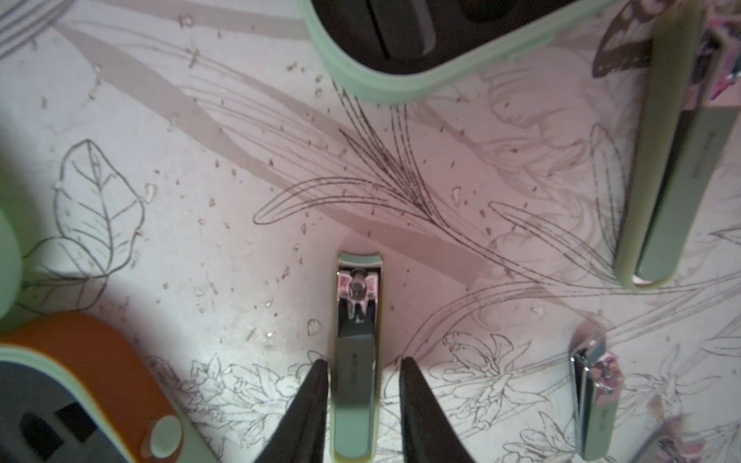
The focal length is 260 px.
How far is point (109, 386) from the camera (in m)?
0.085
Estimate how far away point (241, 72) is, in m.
0.082
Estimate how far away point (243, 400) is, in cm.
10.4
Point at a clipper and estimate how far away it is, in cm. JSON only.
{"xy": [357, 352], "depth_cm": 9.2}
